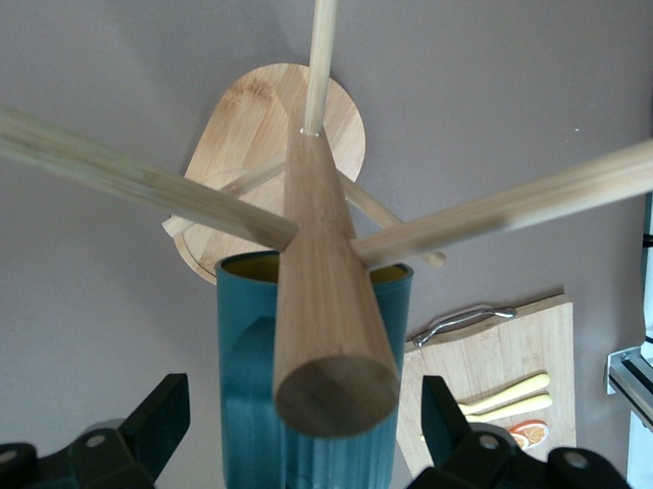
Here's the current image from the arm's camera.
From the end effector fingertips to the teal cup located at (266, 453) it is 5 cm.
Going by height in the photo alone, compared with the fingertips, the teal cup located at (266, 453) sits lower.
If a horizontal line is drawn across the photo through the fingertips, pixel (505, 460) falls below it.
